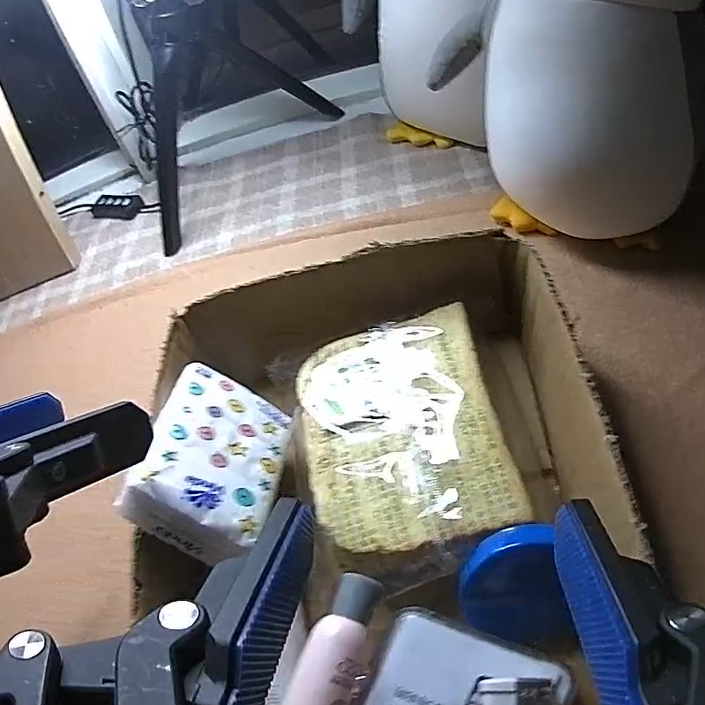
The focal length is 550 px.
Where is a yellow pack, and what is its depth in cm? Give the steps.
Pixel: (412, 438)
Edge pixels: (307, 469), (493, 410)
Size in pixels = sqrt((493 - 307)**2 + (469 - 410)**2) = 195 px
Real size ~ 7.8 cm
Distance from the camera = focal length * real size / size in pixels = 550 * 7.8 / 195 = 22.0 cm
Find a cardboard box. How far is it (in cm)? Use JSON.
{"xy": [553, 333], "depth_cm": 21.3}
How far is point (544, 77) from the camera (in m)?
0.226
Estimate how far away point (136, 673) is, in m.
0.059
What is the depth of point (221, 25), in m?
0.336
